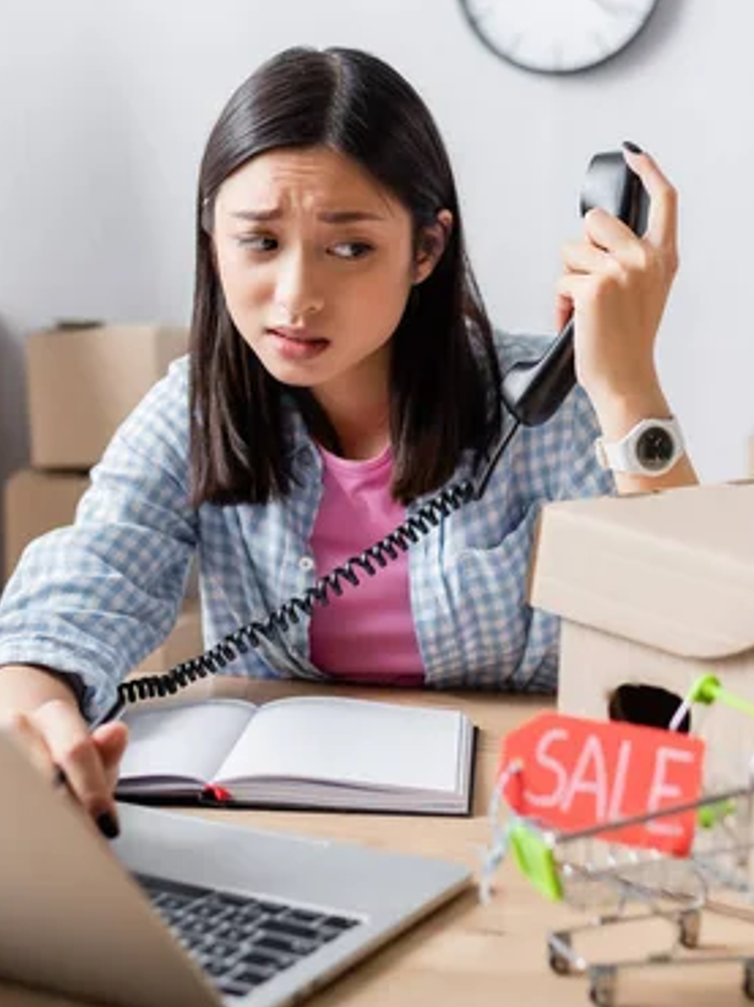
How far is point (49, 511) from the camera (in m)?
2.834
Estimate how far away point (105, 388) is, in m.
2.830
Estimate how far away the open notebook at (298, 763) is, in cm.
97.4
